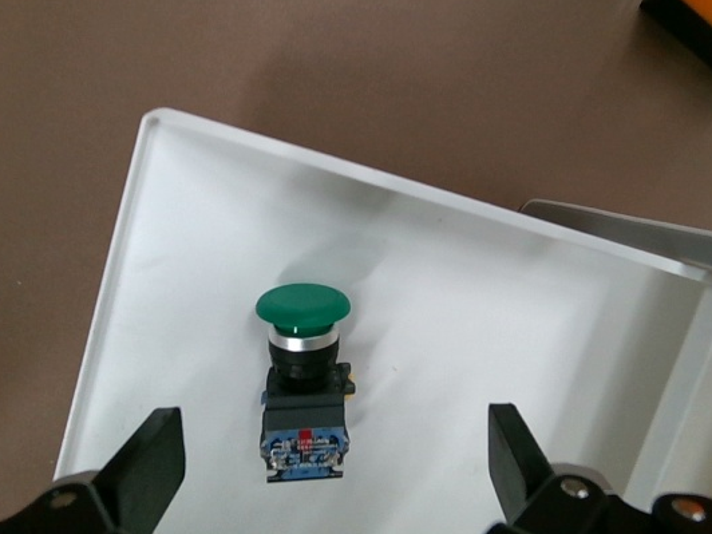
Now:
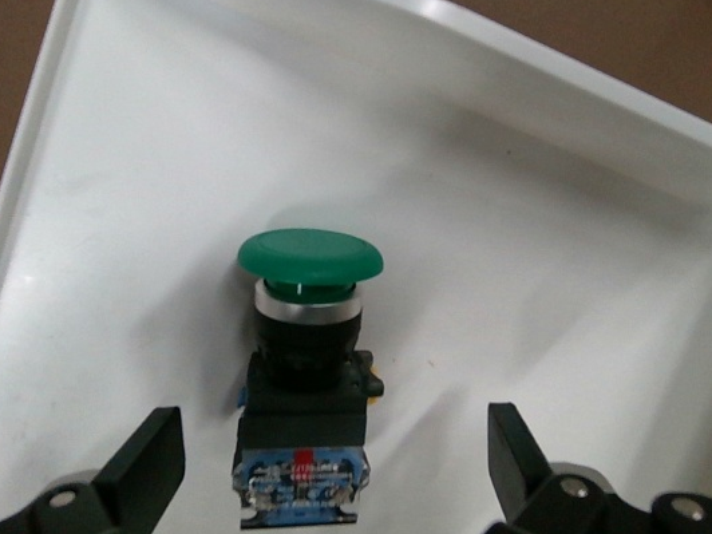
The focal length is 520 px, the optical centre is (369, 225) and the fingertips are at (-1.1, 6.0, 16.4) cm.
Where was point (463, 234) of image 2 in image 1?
[414, 277]
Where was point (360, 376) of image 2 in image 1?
[340, 381]
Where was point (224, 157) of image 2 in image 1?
[245, 238]
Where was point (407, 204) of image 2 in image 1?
[372, 259]
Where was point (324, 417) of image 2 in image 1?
[316, 409]
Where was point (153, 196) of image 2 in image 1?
[200, 266]
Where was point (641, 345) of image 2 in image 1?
[550, 348]
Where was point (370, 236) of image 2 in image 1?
[347, 282]
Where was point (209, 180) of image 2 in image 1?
[236, 253]
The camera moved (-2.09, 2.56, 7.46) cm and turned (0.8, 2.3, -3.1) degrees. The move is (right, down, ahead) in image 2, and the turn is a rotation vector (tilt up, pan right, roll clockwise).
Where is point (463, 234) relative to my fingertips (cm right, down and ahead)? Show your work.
Match in image 1: (414, 277)
Lens distortion: small
Corrected for the turn = (414, 277) rotated by (-0.8, -2.3, 3.1) degrees = (390, 286)
Parallax in x = 390 - 463 = -73 px
Pixels from centre = 390 - 369 = 21 px
Depth = (focal length × move right - pixels from centre × move ahead) / parallax = (520 × (-2.09) - 21 × 7.46) / (-73) = (-1086.8 - 156.66) / (-73) = -1243.46 / (-73) = 17.0 cm
Right of the camera = (x - centre x) × depth / focal length = (463 - 369) × 17.0 / 520 = 3.1 cm
Down from the camera = (y - centre y) × depth / focal length = (234 - 225) × 17.0 / 520 = 0.3 cm
Offset = (right, down, depth) - fingertips = (3.1, 0.3, 17.0) - (-1.1, 6.0, 16.4) = (4.2, -5.7, 0.6) cm
Would the fingertips close on that exact spot? no
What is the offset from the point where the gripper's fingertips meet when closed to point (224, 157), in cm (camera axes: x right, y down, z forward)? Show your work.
Match in image 1: (245, 238)
Lens distortion: small
Corrected for the turn = (245, 238) rotated by (-0.8, -2.3, 3.1) degrees = (222, 238)
Parallax in y = 238 - 157 = 81 px
Pixels from centre = 238 - 225 = 13 px
Depth = (focal length × move down - pixels from centre × move ahead) / parallax = (520 × 2.56 - 13 × 7.46) / 81 = (1331.2 - 96.98) / 81 = 1234.22 / 81 = 15.2 cm
Right of the camera = (x - centre x) × depth / focal length = (224 - 369) × 15.2 / 520 = -4.2 cm
Down from the camera = (y - centre y) × depth / focal length = (157 - 225) × 15.2 / 520 = -2.0 cm
Offset = (right, down, depth) - fingertips = (-4.2, -2.0, 15.2) - (-1.1, 6.0, 16.4) = (-3.1, -8.0, -1.2) cm
Would the fingertips close on that exact spot? no
